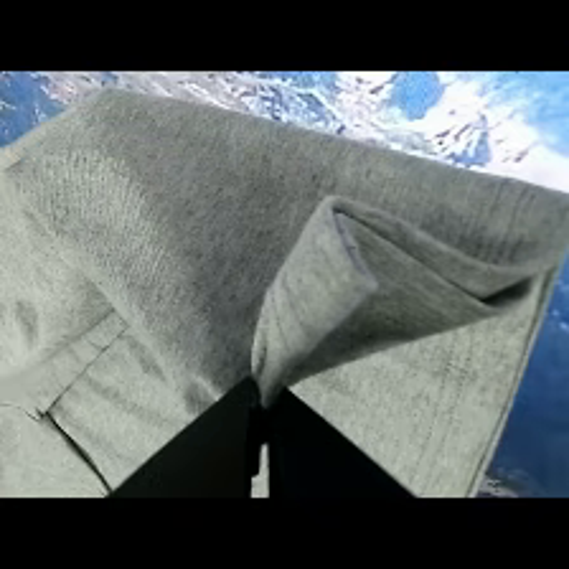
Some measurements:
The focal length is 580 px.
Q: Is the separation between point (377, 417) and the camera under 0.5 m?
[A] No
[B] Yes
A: B
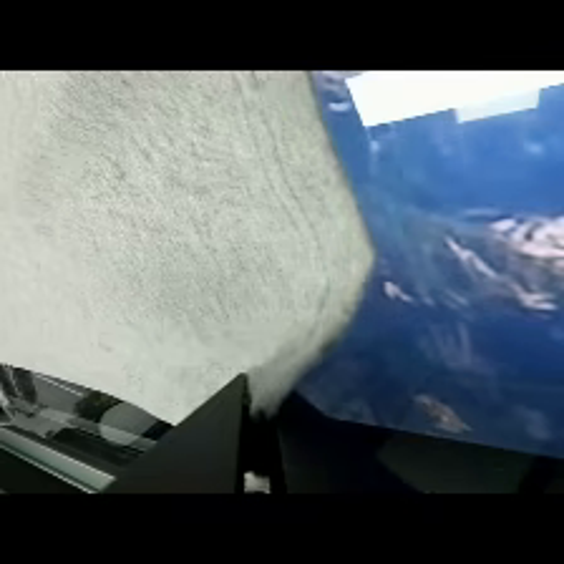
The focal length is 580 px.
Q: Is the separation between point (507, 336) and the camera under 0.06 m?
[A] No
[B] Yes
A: A
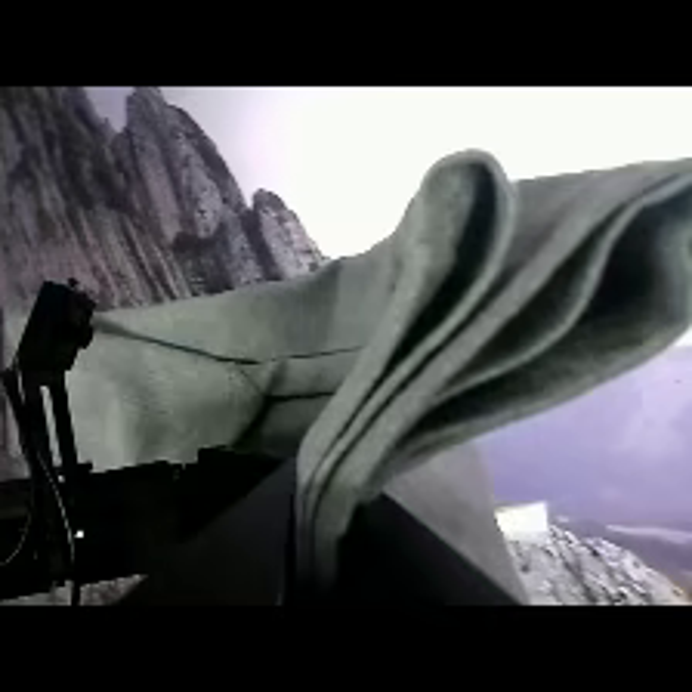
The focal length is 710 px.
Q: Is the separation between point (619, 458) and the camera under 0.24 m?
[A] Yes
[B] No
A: B
